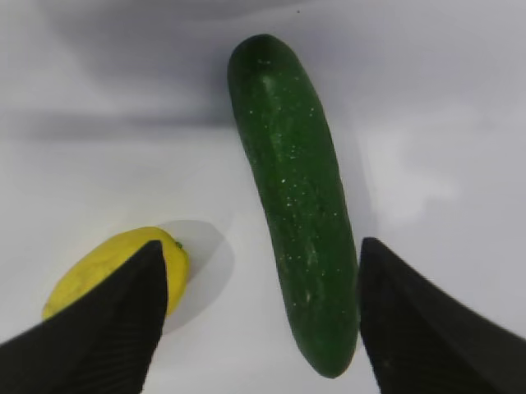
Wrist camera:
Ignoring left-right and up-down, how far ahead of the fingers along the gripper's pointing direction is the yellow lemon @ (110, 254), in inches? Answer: ~1.7 in
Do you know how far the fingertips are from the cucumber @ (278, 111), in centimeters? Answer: ~8.2 cm
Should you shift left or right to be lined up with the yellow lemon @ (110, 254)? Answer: left
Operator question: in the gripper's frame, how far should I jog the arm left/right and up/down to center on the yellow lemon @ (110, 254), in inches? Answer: left: 2.4 in, down: 0.9 in
